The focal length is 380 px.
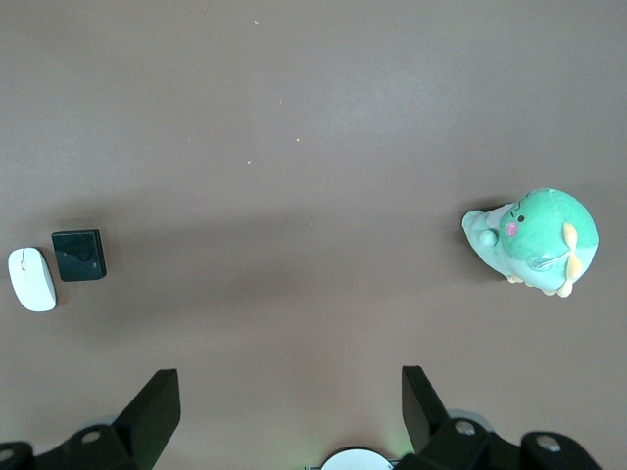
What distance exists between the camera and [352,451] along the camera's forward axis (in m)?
0.69

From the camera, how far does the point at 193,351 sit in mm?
666

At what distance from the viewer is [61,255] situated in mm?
615

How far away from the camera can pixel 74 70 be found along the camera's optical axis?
570mm

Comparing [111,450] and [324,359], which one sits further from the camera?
[324,359]

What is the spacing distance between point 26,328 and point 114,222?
0.866 ft

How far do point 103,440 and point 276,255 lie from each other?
0.52 metres

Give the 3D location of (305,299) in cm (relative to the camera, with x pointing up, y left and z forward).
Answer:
(-10.5, 1.8, 63.9)

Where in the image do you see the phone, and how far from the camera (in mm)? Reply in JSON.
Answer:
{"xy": [78, 255], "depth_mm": 614}

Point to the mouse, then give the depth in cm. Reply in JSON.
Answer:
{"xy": [31, 279], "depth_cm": 61.8}

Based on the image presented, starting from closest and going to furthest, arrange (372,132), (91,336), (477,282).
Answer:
(372,132), (477,282), (91,336)

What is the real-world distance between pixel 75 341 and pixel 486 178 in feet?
2.46

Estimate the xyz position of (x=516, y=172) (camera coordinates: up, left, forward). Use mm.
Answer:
(99, -312, 585)

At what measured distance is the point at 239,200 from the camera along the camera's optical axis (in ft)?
1.99

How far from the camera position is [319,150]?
586 mm

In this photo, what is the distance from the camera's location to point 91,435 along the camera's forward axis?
103 millimetres

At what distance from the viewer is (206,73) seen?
56.6cm

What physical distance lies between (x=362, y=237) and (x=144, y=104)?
39.7 cm

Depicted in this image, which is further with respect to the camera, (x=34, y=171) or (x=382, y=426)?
(x=382, y=426)
